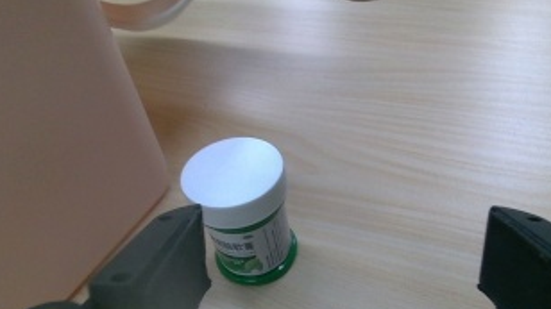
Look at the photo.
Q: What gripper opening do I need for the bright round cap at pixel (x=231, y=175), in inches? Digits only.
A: 1.4
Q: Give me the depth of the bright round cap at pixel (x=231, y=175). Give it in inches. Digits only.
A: 5.8
